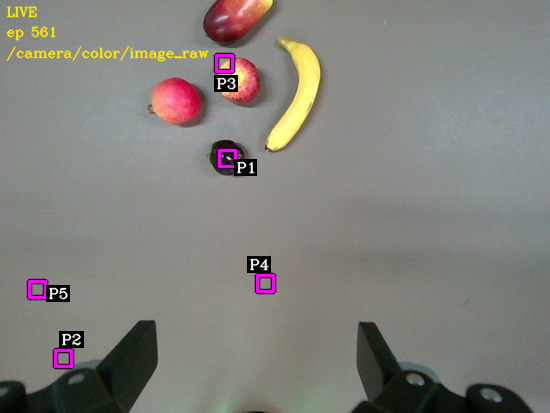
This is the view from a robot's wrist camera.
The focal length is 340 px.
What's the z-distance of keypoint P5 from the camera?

68.5 centimetres

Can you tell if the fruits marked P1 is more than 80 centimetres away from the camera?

no

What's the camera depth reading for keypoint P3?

54.3 centimetres

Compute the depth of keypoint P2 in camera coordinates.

70.7 centimetres

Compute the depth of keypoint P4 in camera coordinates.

65.6 centimetres

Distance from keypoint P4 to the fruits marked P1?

25.1 centimetres

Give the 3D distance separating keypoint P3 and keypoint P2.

67.4 centimetres

